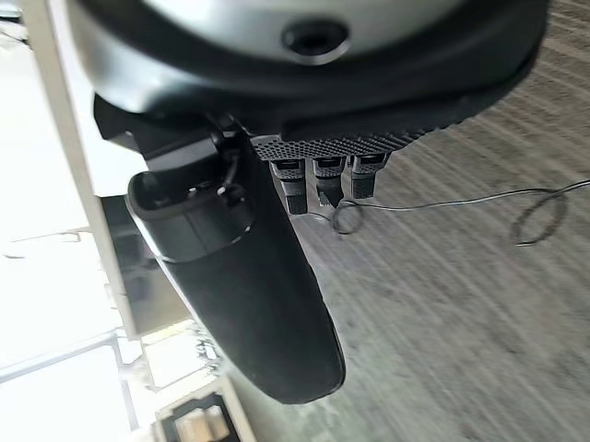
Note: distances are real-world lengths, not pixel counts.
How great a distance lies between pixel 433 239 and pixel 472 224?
108 millimetres

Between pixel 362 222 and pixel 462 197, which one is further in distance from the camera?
pixel 362 222

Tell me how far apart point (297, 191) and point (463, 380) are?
873 mm

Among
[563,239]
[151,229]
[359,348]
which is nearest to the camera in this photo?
[151,229]

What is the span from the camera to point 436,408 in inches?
33.56

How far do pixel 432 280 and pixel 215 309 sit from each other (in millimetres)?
818

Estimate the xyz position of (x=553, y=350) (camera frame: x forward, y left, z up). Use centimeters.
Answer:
(57.2, -54.6, -25.5)

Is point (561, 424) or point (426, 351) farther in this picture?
point (426, 351)

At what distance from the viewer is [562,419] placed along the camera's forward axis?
57.6cm

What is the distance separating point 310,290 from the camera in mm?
80

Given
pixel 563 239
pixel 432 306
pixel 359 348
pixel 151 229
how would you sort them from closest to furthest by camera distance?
pixel 151 229, pixel 563 239, pixel 432 306, pixel 359 348

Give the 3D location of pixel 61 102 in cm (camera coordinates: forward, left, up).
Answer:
(67.8, 58.1, 31.6)

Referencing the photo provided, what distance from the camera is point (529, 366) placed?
615 mm

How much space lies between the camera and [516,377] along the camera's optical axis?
0.64 meters

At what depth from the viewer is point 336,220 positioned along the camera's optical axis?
1.06 meters

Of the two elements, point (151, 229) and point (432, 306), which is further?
point (432, 306)

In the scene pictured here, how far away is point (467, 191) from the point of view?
65.1 cm

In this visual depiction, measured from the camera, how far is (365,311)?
1.03m

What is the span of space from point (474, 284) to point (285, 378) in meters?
0.75

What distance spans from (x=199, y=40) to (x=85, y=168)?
1.00 metres

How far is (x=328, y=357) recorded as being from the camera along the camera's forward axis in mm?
90

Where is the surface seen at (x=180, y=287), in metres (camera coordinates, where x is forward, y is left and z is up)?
(0.070, 0.029, -0.015)
